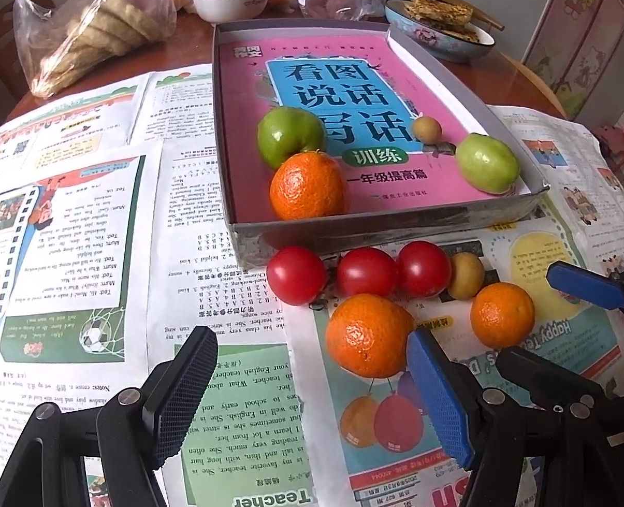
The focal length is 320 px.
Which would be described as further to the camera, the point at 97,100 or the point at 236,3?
the point at 236,3

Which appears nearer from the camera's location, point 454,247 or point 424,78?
point 454,247

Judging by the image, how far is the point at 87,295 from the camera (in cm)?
15.6

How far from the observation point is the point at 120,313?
0.502 feet

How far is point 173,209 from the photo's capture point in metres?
0.193

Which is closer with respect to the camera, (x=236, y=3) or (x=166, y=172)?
(x=166, y=172)

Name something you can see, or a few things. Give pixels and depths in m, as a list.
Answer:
- pink book (348, 101): 0.258 m
- shallow gray box (374, 230): 0.170 m
- small brown fruit (465, 275): 0.164 m

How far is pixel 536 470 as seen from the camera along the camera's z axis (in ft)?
0.389

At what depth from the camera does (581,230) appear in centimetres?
22.6

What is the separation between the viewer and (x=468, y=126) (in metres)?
0.261

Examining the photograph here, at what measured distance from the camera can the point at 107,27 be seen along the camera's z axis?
0.857 feet

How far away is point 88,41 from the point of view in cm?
25.8

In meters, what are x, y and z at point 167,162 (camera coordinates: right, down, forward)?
(-0.109, -0.068, 0.215)

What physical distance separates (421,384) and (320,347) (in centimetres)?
6.7

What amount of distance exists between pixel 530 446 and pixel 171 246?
0.640 ft

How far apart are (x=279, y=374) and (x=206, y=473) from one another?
63 mm

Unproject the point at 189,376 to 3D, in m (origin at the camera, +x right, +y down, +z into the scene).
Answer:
(-0.038, 0.038, 0.090)

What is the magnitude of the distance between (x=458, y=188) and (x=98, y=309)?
0.825 ft
